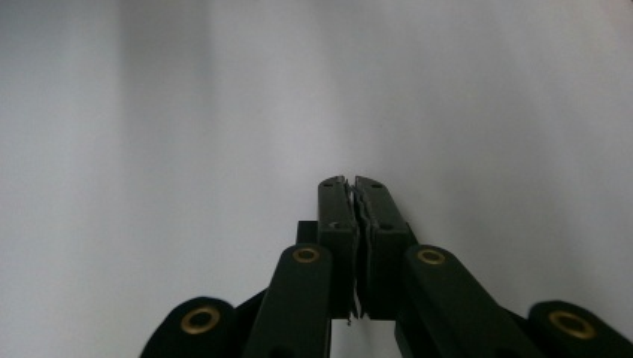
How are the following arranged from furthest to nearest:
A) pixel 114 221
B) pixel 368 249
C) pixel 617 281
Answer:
pixel 114 221
pixel 617 281
pixel 368 249

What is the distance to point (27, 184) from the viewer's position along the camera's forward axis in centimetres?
13.0

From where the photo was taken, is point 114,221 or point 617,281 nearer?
point 617,281

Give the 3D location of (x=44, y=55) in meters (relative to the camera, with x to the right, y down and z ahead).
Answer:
(-0.127, -0.058, 0.151)

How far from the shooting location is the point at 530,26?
0.449ft

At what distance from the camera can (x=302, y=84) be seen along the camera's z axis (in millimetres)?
137

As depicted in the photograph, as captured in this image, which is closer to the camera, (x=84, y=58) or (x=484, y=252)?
(x=484, y=252)

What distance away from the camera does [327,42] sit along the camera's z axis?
143 millimetres

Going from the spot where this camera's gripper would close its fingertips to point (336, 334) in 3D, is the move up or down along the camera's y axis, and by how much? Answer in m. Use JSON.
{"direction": "down", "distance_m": 0.036}

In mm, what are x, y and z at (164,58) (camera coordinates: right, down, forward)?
(-69, -54, 146)

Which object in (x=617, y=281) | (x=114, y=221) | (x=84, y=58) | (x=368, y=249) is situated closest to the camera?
(x=368, y=249)

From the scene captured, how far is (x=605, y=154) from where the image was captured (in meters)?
0.116

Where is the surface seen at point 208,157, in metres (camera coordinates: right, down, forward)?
(-0.043, -0.009, 0.129)

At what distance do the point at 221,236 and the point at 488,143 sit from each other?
105 mm

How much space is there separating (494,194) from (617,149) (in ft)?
0.157

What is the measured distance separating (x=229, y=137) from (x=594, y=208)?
135mm

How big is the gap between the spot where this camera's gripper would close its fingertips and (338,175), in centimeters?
1.2

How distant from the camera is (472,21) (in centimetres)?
14.0

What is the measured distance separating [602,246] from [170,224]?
149 mm

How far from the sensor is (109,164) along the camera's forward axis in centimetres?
13.1

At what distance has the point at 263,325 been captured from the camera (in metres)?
0.050

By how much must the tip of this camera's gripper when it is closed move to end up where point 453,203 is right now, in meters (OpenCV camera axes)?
(0.040, 0.002, 0.003)

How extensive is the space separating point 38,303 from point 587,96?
217 mm

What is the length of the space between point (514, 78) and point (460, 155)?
0.042m

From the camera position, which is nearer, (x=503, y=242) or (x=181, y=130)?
(x=503, y=242)

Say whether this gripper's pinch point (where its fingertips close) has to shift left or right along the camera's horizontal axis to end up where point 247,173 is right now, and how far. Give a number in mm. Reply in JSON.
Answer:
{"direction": "left", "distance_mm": 35}

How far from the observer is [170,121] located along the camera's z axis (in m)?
0.136
